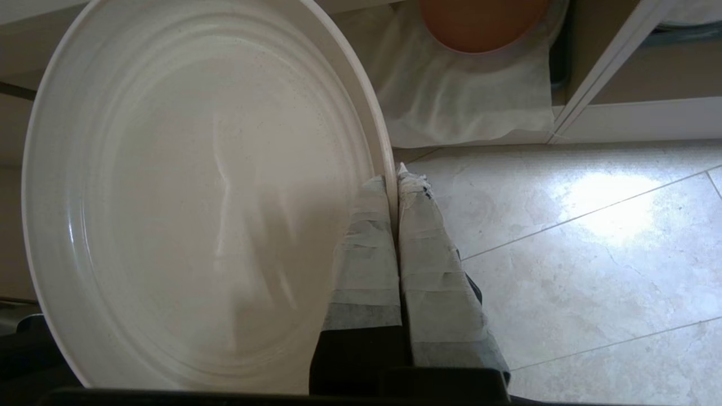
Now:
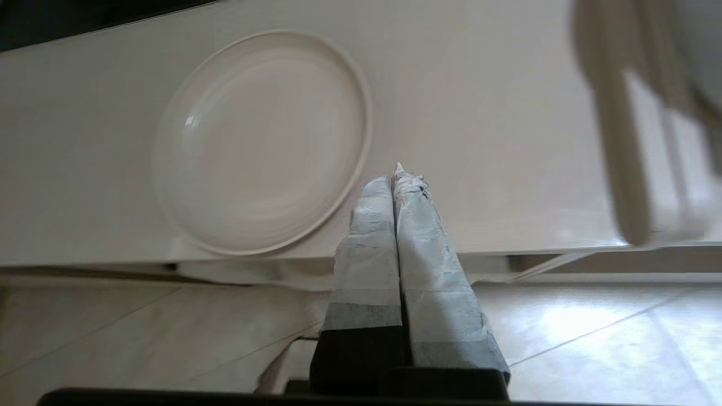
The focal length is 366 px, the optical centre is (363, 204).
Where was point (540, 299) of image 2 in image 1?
[580, 162]
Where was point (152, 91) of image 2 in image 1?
out of view
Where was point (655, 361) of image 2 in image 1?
[702, 224]
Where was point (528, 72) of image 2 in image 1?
out of view
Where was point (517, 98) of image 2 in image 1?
out of view
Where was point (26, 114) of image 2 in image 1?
out of view
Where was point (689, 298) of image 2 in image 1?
out of view
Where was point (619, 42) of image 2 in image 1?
out of view
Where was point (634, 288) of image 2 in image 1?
[694, 148]
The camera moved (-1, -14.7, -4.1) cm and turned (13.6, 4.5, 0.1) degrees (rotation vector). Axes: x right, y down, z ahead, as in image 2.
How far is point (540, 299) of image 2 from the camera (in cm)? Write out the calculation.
In image 1: (580, 162)
Lens distortion: small
With the camera's turn undone = (580, 162) rotated by (-13.6, -4.5, -0.1) degrees = (543, 249)
Disparity in y = 249 − 299 = -50 px
Pixels from centre = 249 − 204 = 45 px
Depth = (focal length × move down − pixels from centre × move ahead) / disparity = (366 × (-14.7) − 45 × (-4.1)) / (-50) = (-5380.2 − (-184.5)) / (-50) = -5195.7 / (-50) = 103.9 cm
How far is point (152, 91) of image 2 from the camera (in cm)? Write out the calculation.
In image 1: out of view, so can't triangulate
Estimated depth ≈ 37.9 cm
